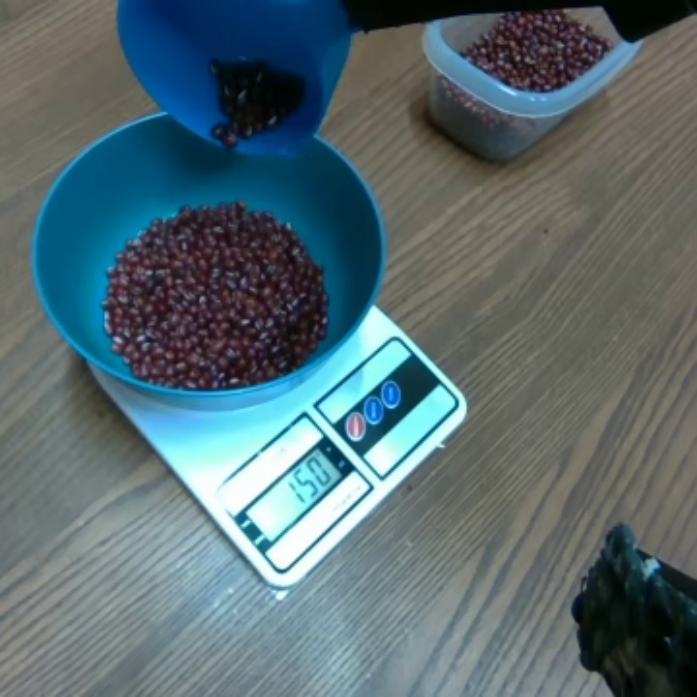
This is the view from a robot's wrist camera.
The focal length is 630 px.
fingertip distance (the blue bowl at x=151, y=171) (cm) = 29.9
the scoop at x=182, y=35 lateral offset from jaws (cm; use signs: + is right) = -4.6
up/down move to align with the scoop at x=182, y=35 (tool frame) (cm; positive means down) = -7.5
fingertip-to-white scale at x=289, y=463 lateral offset (cm; positive means right) = -0.5
the scoop at x=182, y=35 forward distance from tips along the approach axis (cm) = 20.9
